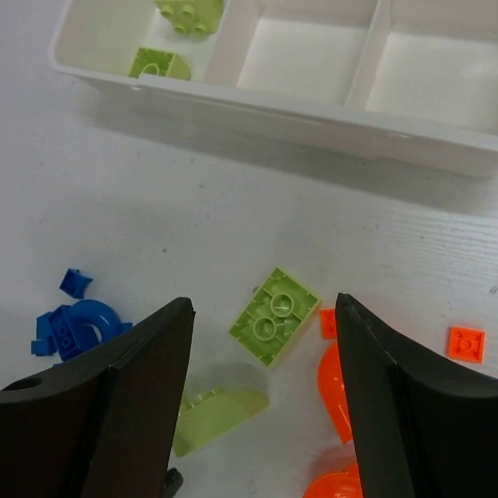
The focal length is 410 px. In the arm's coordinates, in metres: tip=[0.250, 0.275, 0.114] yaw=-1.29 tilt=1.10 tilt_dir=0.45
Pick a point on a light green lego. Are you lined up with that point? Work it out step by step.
Light green lego: at (281, 306)
Where the gripper would land if lowered straight down: (310, 314)
Gap right in the picture ≈ -0.016 m
Gap up in the picture ≈ 0.005 m
Picture right, in the arm's axes = (cos(yaw), sin(yaw)) = (cos(-1.29), sin(-1.29)) = (0.277, -0.961)
Picture up, in the arm's axes = (-sin(yaw), cos(yaw)) = (0.961, 0.277)
Move = gap right · picture right + gap up · picture up = -0.016 · (0.277, -0.961) + 0.005 · (0.961, 0.277) = (0.000, 0.017) m
Goal = tip + move = (0.250, 0.275) + (0.000, 0.017) = (0.250, 0.292) m
Distance to move = √(0.000² + 0.017²) = 0.017 m
Lined up (within 0.02 m)? 0.017 < 0.02, so yes
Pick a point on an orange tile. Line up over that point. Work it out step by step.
Orange tile: at (466, 341)
Where the gripper would land if lowered straight down: (310, 314)
Gap right in the picture ≈ 0.077 m
Gap up in the picture ≈ -0.015 m
Picture right, in the arm's axes = (cos(yaw), sin(yaw)) = (cos(-1.29), sin(-1.29)) = (0.277, -0.961)
Picture up, in the arm's axes = (-sin(yaw), cos(yaw)) = (0.961, 0.277)
Move = gap right · picture right + gap up · picture up = 0.077 · (0.277, -0.961) + (-0.015) · (0.961, 0.277) = (0.007, -0.078) m
Goal = tip + move = (0.250, 0.275) + (0.007, -0.078) = (0.257, 0.197) m
Distance to move = √(0.007² + (-0.078)²) = 0.078 m
Lined up already (within 0.02 m)? 0.078 ≥ 0.02, so no
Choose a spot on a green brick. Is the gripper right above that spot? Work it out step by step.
Green brick: at (159, 62)
Where the gripper would land if lowered straight down: (310, 314)
Gap right in the picture ≈ -0.096 m
Gap up in the picture ≈ 0.165 m
Picture right, in the arm's axes = (cos(yaw), sin(yaw)) = (cos(-1.29), sin(-1.29)) = (0.277, -0.961)
Picture up, in the arm's axes = (-sin(yaw), cos(yaw)) = (0.961, 0.277)
Move = gap right · picture right + gap up · picture up = -0.096 · (0.277, -0.961) + 0.165 · (0.961, 0.277) = (0.132, 0.138) m
Goal = tip + move = (0.250, 0.275) + (0.132, 0.138) = (0.382, 0.413) m
Distance to move = √(0.132² + 0.138²) = 0.191 m
Lined up (within 0.02 m)? 0.191 ≥ 0.02, so no
